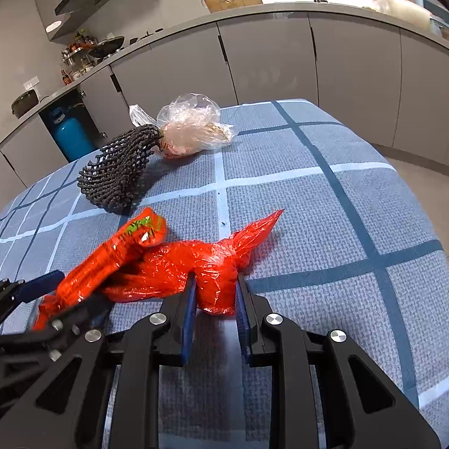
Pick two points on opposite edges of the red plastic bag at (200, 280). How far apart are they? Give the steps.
Actual size ≈ 4.7 cm
Endpoints: (189, 240), (210, 313)
Apparent size = √((210 − 189)² + (313 − 240)²) = 76 px
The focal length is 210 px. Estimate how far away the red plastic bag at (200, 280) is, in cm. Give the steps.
Distance from the camera = focal length × actual size / apparent size = 210 × 4.7 / 76 = 13.0 cm
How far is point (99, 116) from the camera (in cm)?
144.9
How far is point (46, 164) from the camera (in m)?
1.189
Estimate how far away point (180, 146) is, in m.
0.228
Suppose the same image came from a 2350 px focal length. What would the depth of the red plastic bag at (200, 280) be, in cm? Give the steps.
Distance from the camera = focal length × actual size / apparent size = 2350 × 4.7 / 76 = 145.3 cm
